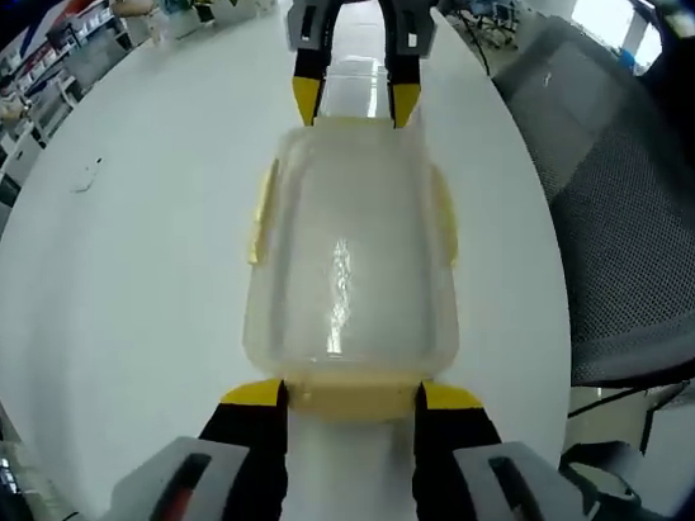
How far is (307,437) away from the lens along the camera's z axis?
14.6 cm

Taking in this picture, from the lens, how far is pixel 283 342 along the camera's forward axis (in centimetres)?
14.1

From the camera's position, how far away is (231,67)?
12.98 inches

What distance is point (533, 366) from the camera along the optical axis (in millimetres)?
155

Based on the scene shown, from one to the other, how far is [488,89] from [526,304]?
31.6 cm

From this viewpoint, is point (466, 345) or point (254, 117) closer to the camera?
point (466, 345)

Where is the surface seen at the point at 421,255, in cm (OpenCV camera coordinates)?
(4.8, -0.3, 16.9)

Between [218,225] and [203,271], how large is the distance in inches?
1.66

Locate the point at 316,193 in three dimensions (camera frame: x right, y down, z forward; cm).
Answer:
(-2.2, -4.8, 18.8)

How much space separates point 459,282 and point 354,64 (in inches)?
13.04

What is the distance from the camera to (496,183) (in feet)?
0.720

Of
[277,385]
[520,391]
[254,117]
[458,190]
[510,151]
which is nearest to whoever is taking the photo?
[277,385]

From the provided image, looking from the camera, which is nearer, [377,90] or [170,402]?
[170,402]

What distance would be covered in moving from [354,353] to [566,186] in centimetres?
29.5

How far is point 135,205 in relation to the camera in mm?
223

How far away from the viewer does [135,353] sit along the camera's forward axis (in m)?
0.165

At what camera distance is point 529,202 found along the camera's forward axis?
0.212 metres

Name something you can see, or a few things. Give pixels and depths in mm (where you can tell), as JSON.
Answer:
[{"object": "white desk", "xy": [142, 249], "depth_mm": 202}, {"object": "clear plastic food container", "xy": [350, 255]}, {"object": "grey mesh chair", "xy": [629, 222]}]
